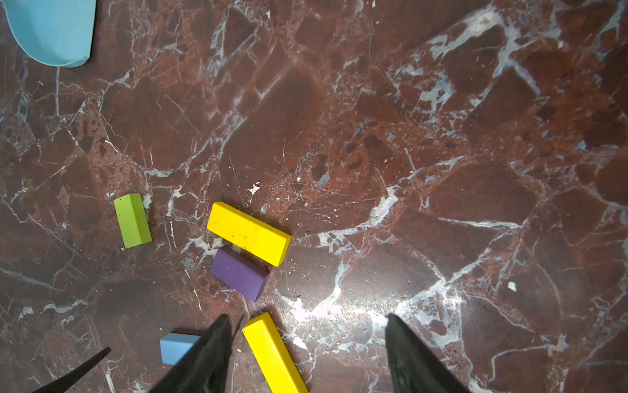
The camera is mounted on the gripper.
**Question:** How much do the fingers need to go left or right to get in line with the purple block located at (234, 269)? Answer in mm. Use signs: + is left.
**Answer:** 80

**Question:** How far must you still advance to be level with the purple block located at (234, 269)? Answer in mm.
**Answer:** 117

**Question:** What's the lateral misalignment of the light blue block located at (175, 344) relative to the jaws? Answer in mm. Use signs: + is left.
**Answer:** 161

**Question:** What lateral offset separates the lime green block located at (129, 206) from the gripper's fingertips? Answer in mm. Use signs: + is left.
**Answer:** 223

**Question:** In the eye-in-hand camera, how far vertically is the light blue block located at (175, 344) from the gripper's approach line? Answer in mm. Count up as positive.
**Answer:** -181

**Question:** From this vantage point, how far off is the light blue block located at (175, 344)? Answer in mm.
**Answer:** 267

**Question:** Compute the distance along the gripper's forward axis from the finger tips to the lime green block located at (129, 206). Answer in mm.
**Answer:** 176

